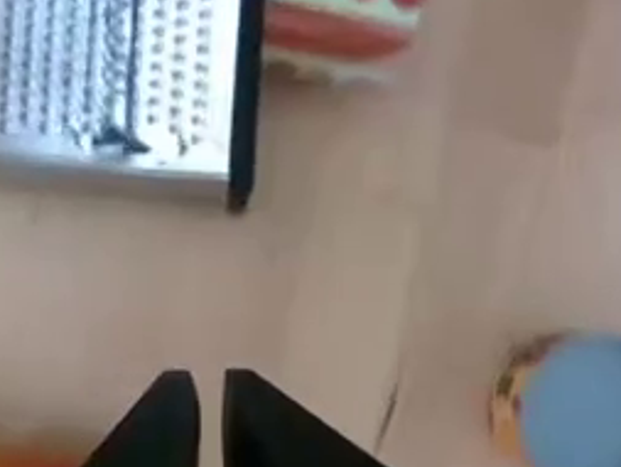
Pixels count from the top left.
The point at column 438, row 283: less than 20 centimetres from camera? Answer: no
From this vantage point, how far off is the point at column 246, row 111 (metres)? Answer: 0.265 metres
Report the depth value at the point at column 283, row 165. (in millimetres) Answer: 346 millimetres
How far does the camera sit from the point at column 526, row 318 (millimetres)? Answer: 359 millimetres
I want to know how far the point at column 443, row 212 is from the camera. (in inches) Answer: 14.0 inches
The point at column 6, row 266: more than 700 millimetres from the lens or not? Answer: no
